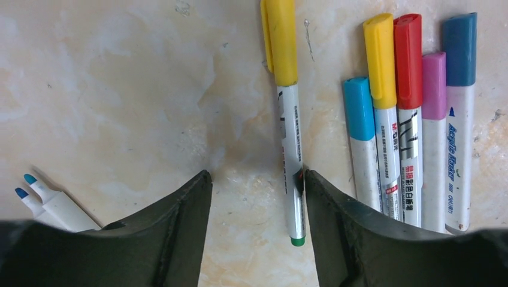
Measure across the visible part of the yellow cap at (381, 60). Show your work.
Real span ≈ 1.2 cm
Edge pixels: (368, 61), (394, 60)
Span in pixels = √((394 - 368)² + (61 - 60)²) = 26 px
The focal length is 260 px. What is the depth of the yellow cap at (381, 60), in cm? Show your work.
Depth = focal length · real span / span in pixels = 260 · 1.2 / 26 = 12.0 cm
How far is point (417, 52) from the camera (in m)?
0.114
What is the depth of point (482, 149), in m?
0.141
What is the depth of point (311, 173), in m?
0.136
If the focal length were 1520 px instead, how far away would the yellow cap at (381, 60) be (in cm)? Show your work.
Depth = focal length · real span / span in pixels = 1520 · 1.2 / 26 = 70.2 cm
